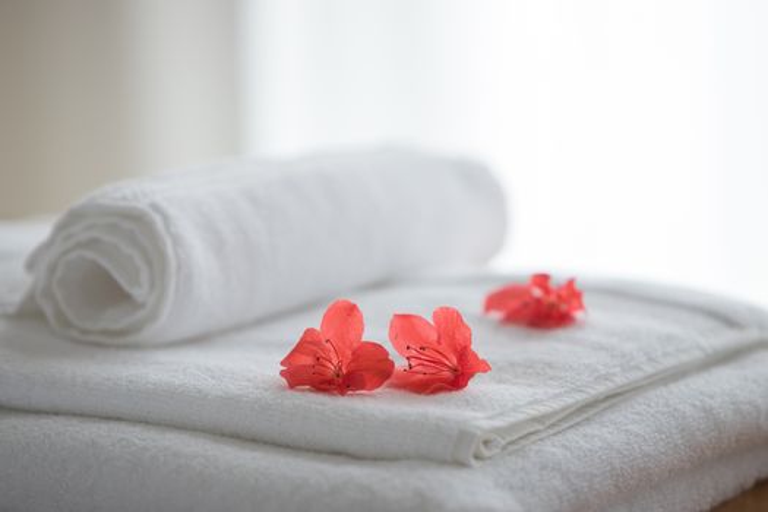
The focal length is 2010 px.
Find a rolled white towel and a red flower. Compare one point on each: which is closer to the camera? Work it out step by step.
Rolled white towel: at (255, 242), depth: about 108.4 cm
Red flower: at (337, 354), depth: about 94.0 cm
Depths: 94.0 < 108.4
Closer: red flower
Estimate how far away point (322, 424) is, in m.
0.894
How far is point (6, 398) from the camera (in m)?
0.980
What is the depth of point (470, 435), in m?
0.865
